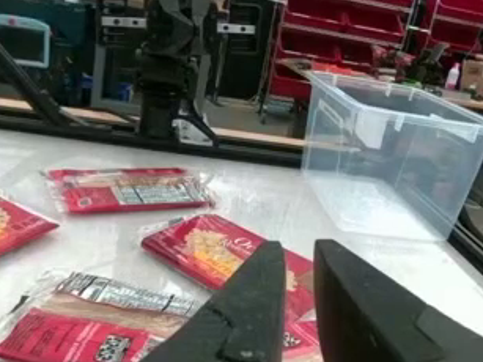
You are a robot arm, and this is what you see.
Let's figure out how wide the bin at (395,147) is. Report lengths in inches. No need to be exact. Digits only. 9
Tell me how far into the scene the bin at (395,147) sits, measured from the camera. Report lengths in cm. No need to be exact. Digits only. 55
